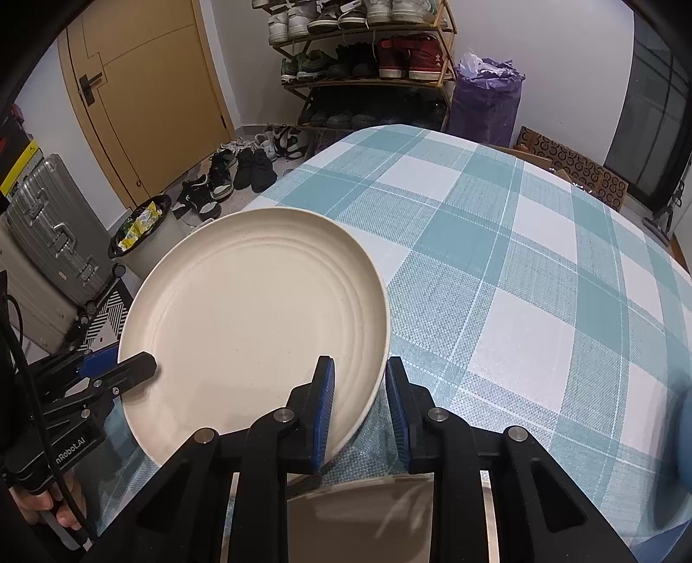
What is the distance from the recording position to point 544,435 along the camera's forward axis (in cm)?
12.1

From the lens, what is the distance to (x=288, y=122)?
1.337 meters

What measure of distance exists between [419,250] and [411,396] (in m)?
0.142

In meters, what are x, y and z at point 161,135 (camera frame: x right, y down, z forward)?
(-1.226, -1.019, 1.062)

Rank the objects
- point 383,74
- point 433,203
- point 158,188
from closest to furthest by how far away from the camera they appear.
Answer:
point 433,203 → point 383,74 → point 158,188

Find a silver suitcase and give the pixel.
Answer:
[52, 234]

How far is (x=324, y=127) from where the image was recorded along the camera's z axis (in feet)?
2.961

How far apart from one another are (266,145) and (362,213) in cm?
123.5

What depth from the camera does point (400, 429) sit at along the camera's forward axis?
0.260ft

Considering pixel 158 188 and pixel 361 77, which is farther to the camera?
pixel 158 188

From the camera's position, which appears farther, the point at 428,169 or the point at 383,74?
the point at 383,74

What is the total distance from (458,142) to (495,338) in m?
0.308

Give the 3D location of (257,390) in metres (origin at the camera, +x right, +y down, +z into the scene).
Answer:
(-0.062, 0.055, 0.147)

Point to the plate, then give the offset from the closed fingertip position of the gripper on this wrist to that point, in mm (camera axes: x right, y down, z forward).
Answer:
(255, 321), offset (-71, -22, 41)

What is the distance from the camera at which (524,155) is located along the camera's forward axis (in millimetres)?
600

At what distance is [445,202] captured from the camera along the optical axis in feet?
0.789

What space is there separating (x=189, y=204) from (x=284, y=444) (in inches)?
52.34

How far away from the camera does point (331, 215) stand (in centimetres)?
24.0

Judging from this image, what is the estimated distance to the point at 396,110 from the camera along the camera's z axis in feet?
2.631
